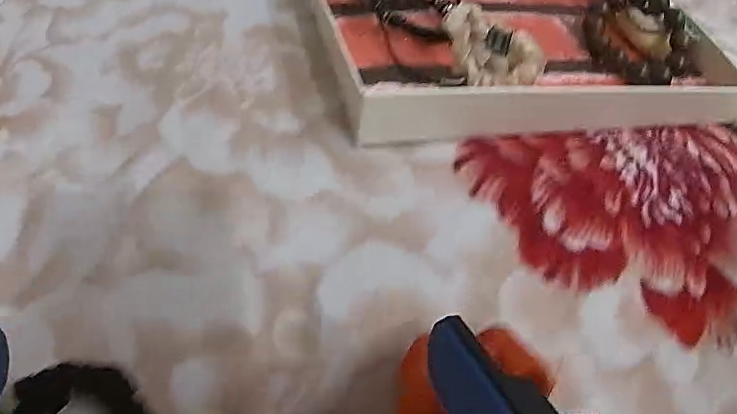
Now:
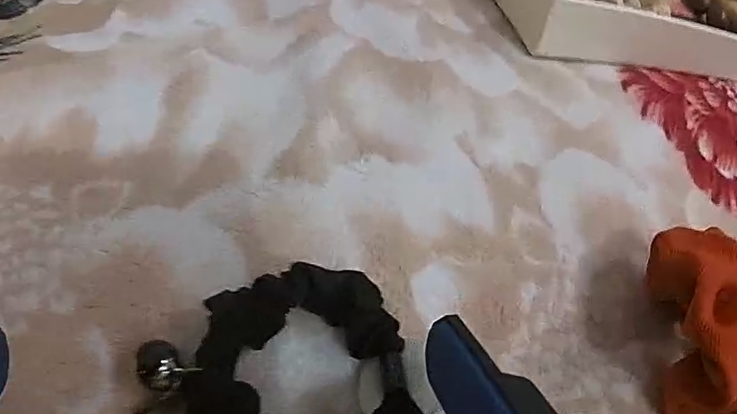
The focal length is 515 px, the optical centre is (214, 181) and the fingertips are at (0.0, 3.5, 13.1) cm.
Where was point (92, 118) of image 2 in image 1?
out of view
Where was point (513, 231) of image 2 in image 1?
[276, 330]
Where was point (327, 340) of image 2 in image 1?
[100, 413]
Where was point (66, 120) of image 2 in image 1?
out of view
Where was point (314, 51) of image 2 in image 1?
[137, 170]
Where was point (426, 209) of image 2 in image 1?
[195, 313]
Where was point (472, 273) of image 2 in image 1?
[227, 367]
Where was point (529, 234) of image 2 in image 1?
[294, 331]
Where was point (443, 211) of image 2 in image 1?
[211, 314]
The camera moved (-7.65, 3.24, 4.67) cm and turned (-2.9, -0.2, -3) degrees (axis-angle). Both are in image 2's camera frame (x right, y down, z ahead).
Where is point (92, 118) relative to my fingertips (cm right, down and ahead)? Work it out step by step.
In image 1: out of view, so can't triangulate
Depth: about 19.2 cm
Right of the camera: about -4.7 cm
Down from the camera: about -2.4 cm
From the fingertips = (right, down, depth) - fingertips = (-4.7, -2.4, 19.2) - (0.0, 3.5, 13.1) = (-4.7, -5.9, 6.1) cm
Between the fingers? no
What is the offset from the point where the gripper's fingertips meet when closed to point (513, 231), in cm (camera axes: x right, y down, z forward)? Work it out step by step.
In image 1: (276, 330)
Lens distortion: too large to triangulate
Depth: about 14.8 cm
Right of the camera: about 9.8 cm
Down from the camera: about 1.7 cm
From the fingertips = (right, down, depth) - fingertips = (9.8, 1.7, 14.8) - (0.0, 3.5, 13.1) = (9.8, -1.8, 1.7) cm
Between the fingers? no
